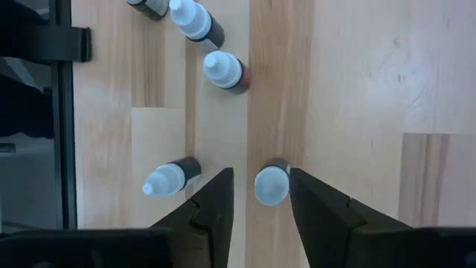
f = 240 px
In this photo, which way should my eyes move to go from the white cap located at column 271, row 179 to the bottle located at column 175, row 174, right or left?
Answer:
left
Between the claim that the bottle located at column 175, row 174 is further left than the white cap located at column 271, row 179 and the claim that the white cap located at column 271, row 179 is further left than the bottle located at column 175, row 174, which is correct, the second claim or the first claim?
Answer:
the first claim
